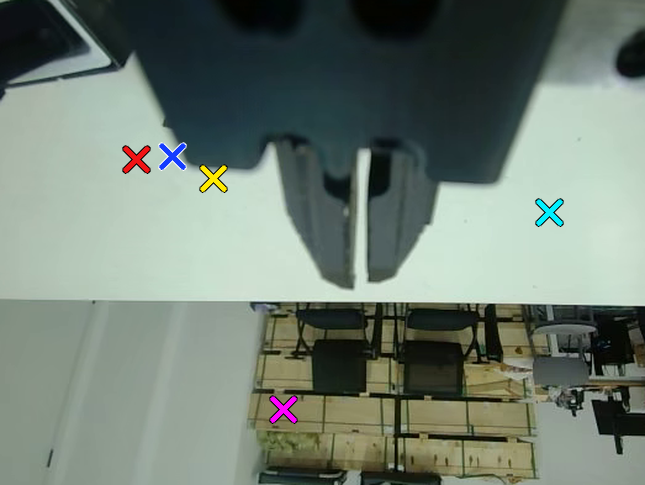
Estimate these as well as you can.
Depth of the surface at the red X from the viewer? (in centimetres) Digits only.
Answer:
31.6
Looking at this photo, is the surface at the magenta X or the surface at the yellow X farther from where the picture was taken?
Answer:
surface at the magenta X
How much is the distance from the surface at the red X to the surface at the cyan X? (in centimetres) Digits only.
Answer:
37.5
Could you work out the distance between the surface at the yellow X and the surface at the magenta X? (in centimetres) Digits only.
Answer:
274.8
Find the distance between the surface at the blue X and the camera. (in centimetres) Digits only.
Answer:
30.9
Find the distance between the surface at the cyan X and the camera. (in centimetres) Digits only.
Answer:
33.3
